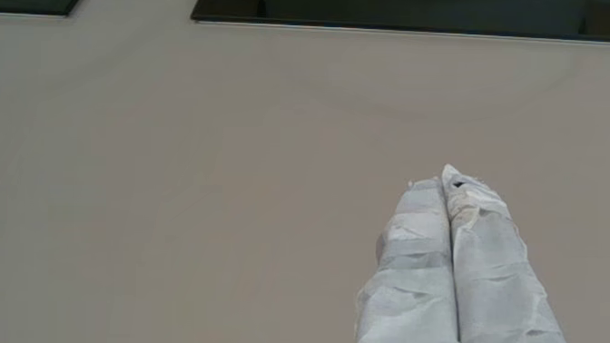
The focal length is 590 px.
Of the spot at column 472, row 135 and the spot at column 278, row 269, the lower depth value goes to the spot at column 278, row 269.
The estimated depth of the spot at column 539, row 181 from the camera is 30 cm.
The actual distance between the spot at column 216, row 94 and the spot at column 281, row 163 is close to 7 cm.
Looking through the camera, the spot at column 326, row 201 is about 31 cm away.
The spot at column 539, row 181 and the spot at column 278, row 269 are 15 cm apart.
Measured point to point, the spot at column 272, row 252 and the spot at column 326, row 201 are 4 cm apart.
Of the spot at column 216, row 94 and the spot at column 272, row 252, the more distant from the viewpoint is the spot at column 216, row 94.
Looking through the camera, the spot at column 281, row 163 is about 33 cm away.
